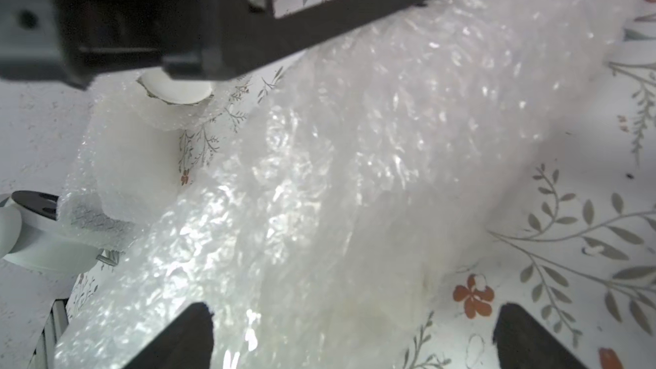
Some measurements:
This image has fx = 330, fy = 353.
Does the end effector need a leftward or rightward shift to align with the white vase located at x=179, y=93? left
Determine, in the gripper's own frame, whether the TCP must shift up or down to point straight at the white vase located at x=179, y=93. down
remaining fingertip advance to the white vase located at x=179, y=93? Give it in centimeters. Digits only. 28.4
